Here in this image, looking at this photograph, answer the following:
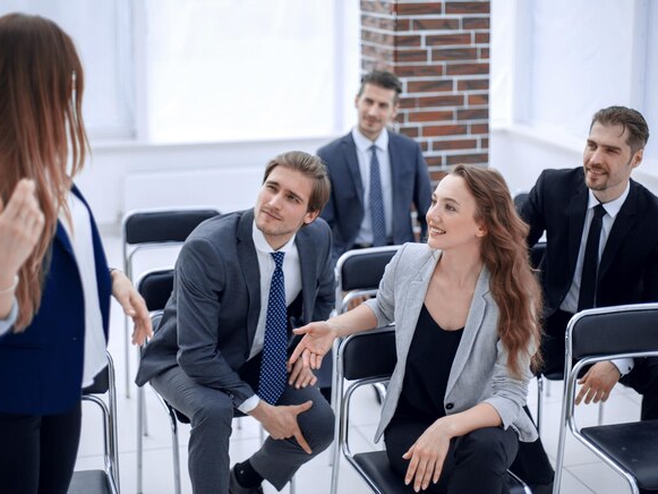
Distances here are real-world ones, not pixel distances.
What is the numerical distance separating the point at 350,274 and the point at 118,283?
1547mm

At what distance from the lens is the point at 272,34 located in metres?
7.12

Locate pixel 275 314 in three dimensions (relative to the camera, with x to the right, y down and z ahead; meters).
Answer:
(-0.15, 0.19, 2.98)

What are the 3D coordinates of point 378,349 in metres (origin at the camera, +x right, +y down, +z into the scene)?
(0.14, 0.28, 2.84)

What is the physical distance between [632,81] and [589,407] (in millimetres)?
2585

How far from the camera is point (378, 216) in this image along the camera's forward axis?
172 inches

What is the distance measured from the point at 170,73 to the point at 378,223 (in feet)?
10.1

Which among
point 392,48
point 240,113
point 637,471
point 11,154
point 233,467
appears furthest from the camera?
point 240,113

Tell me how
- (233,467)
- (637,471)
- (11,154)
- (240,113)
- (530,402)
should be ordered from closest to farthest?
(11,154), (637,471), (233,467), (530,402), (240,113)

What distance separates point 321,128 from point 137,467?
430 centimetres

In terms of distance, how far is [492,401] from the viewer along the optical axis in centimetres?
262

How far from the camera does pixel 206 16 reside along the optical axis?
22.8ft

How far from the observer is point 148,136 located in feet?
22.8

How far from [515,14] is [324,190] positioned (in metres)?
4.82

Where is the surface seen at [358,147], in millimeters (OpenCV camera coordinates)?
(125, -421, 4419)

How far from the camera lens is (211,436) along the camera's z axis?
2834mm

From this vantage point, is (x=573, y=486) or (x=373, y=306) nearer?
(x=373, y=306)

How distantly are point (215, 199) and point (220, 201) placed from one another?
3cm

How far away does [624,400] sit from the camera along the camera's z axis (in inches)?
167

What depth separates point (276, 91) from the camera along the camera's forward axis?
285 inches

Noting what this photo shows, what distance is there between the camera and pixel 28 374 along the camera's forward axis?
1.90m

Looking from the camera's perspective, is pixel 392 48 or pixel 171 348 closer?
pixel 171 348

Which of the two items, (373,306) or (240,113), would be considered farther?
(240,113)
